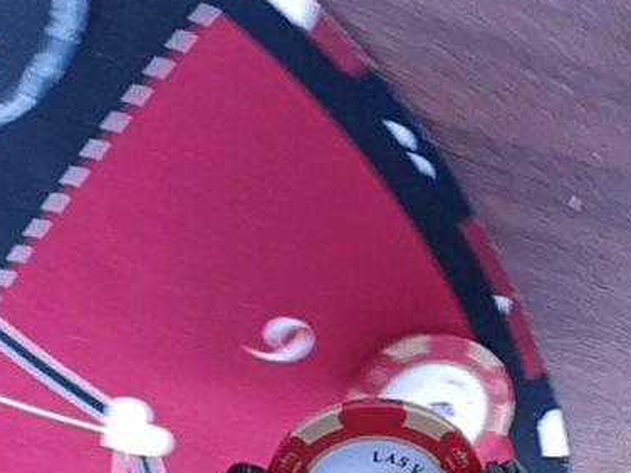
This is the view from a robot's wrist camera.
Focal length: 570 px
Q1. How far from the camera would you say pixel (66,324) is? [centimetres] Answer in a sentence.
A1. Pixel (66,324) sits 12.3 cm from the camera.

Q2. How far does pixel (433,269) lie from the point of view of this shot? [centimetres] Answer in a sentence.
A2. The depth of pixel (433,269) is 12.7 cm.

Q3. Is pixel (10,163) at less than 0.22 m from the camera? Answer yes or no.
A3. Yes

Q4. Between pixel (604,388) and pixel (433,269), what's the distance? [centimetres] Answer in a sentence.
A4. A string stretched from pixel (604,388) to pixel (433,269) would measure 6.3 cm.

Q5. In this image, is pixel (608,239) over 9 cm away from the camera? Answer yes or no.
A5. Yes

